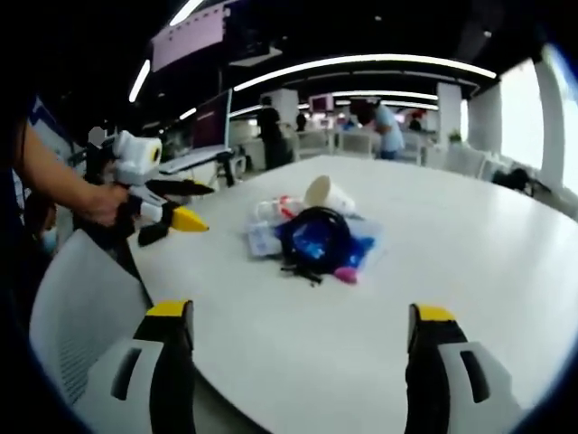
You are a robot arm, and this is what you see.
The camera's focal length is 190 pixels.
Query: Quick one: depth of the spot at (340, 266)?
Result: 26.3 centimetres.
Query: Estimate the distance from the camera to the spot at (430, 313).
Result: 7.2 centimetres.
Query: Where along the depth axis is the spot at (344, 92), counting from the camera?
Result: 461.0 centimetres.
